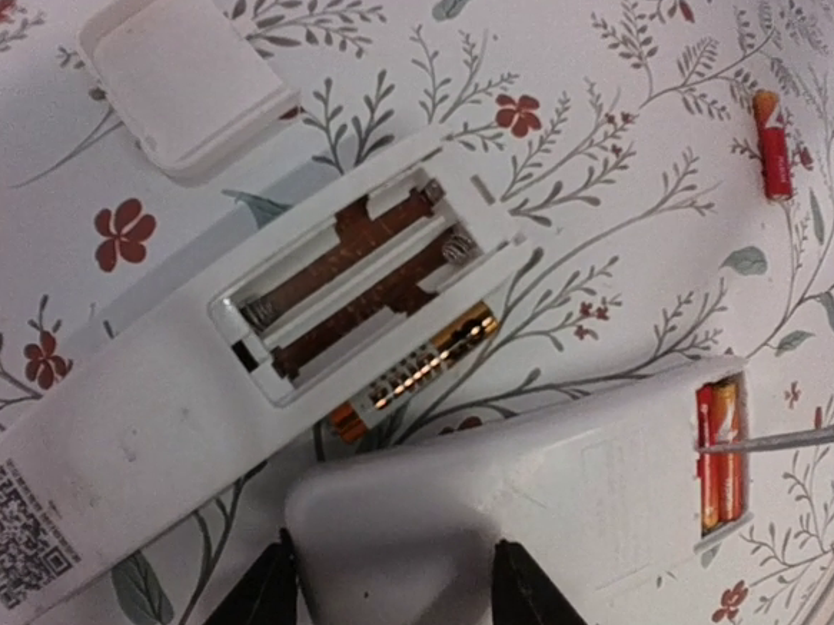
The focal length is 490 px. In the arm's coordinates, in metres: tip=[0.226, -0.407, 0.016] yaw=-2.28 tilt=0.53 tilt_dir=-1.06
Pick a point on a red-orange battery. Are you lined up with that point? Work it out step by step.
Red-orange battery: at (774, 152)
Where the gripper would land: (394, 564)
Gap right in the picture ≈ 0.141 m
Gap up in the picture ≈ 0.113 m
Picture right, in the arm's axes = (cos(yaw), sin(yaw)) = (cos(-2.28), sin(-2.28)) = (-0.651, -0.759)
Picture up, in the arm's axes = (-sin(yaw), cos(yaw)) = (0.759, -0.651)
Move = gap right × picture right + gap up × picture up = 0.141 × (-0.651, -0.759) + 0.113 × (0.759, -0.651) = (-0.006, -0.181) m
Target = tip + move = (0.226, -0.407) + (-0.006, -0.181) = (0.220, -0.588) m
Distance to move = √((-0.006)² + (-0.181)²) = 0.181 m
Lined up (within 0.02 m)? 0.181 ≥ 0.02, so no
